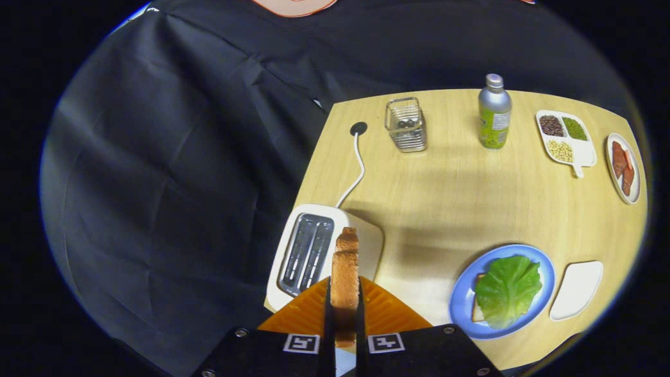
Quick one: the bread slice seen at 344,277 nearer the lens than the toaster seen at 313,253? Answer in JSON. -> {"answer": true}
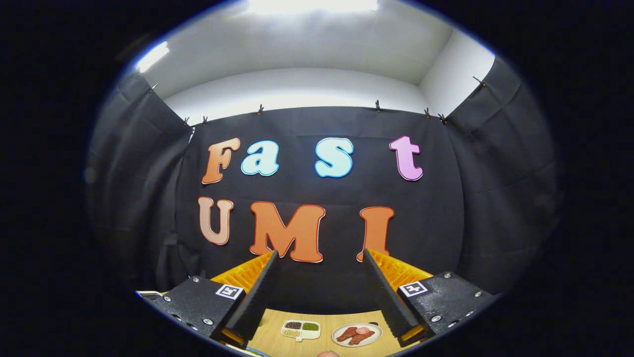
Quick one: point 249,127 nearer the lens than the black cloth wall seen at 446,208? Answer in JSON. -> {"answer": false}
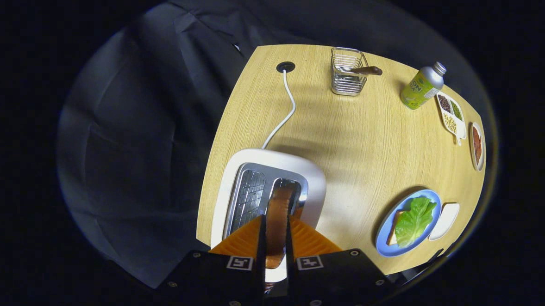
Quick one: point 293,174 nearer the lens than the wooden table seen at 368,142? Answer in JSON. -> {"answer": true}
